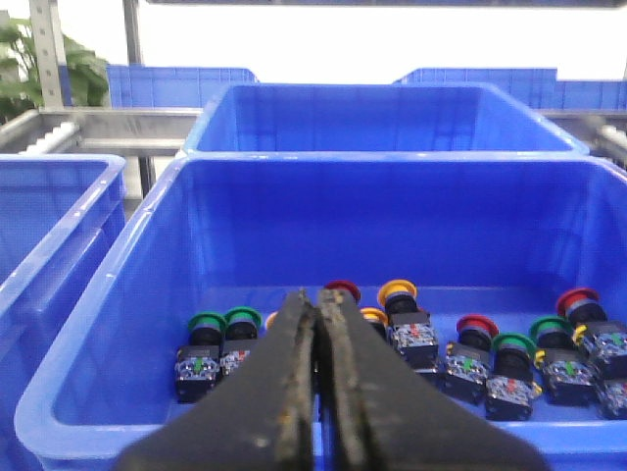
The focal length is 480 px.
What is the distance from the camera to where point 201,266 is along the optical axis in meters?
0.52

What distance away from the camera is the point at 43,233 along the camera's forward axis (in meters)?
0.49

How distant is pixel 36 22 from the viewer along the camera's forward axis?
1163mm

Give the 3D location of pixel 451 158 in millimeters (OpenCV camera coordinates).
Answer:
(135, -56, 476)

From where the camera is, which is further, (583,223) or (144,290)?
(583,223)

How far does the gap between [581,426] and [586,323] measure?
0.24 m

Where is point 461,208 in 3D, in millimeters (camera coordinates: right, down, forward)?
(152, -7, 498)

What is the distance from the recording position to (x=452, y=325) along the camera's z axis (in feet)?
1.64

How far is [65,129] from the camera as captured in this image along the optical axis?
105.3 centimetres

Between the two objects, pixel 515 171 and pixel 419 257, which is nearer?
pixel 515 171

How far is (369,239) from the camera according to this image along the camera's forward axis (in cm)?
51.4

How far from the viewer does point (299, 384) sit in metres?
0.07

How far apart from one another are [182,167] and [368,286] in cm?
24.0

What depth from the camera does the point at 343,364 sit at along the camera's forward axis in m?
0.08

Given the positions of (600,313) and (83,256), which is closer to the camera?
(83,256)

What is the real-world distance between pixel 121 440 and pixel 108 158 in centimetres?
32.7

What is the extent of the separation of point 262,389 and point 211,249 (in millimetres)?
455

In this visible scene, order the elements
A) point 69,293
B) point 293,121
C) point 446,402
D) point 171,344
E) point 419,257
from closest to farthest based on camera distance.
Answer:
point 446,402 → point 69,293 → point 171,344 → point 419,257 → point 293,121

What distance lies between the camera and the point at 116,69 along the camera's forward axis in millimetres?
1300

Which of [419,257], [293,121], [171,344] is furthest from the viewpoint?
[293,121]

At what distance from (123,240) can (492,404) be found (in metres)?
0.31

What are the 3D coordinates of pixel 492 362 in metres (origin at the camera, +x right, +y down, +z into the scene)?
(0.160, 0.132, 0.438)

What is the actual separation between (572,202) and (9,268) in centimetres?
58.3
